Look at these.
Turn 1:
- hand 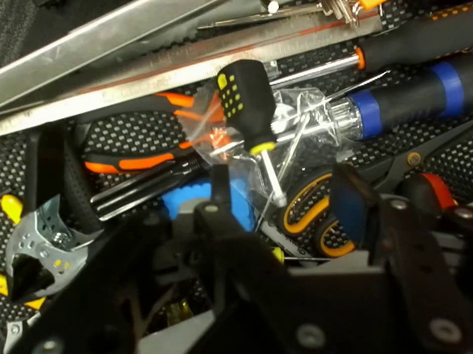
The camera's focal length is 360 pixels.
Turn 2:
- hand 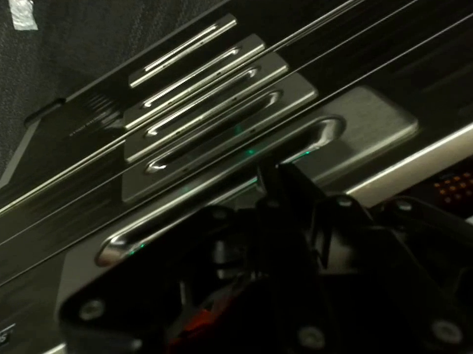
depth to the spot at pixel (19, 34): 93.5 centimetres.
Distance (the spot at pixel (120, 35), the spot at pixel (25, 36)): 24.0 centimetres.
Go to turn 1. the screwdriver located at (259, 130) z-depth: 19.6 centimetres.
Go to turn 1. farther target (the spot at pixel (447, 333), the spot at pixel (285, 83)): The spot at pixel (285, 83).
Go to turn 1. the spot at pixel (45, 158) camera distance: 22.8 centimetres.
